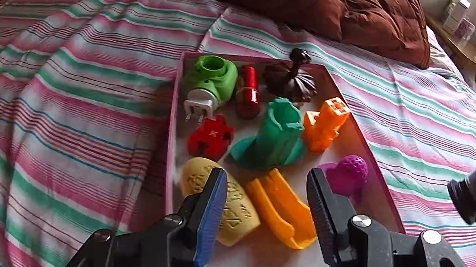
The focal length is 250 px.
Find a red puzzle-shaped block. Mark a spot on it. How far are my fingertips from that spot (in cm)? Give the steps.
Where the fingertips would meet: at (265, 172), depth ≈ 13.1 cm
Red puzzle-shaped block: at (210, 137), depth ≈ 21.3 cm
Ahead = object depth - fingertip depth = 21.3 - 13.1 = 8.2 cm
Right of the fingertips ≈ -4.9 cm
Down from the fingertips ≈ -0.9 cm
Distance = sqrt(ahead^2 + right^2 + down^2) = sqrt(8.2^2 + (-4.9)^2 + (-0.9)^2) = 9.6 cm
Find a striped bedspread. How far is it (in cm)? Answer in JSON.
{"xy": [73, 89], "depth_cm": 22.7}
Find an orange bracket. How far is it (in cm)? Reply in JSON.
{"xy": [324, 125], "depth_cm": 22.7}
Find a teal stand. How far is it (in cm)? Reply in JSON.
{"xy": [276, 137], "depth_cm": 19.3}
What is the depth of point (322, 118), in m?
0.226
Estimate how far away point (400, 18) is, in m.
0.531
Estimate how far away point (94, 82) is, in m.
0.245
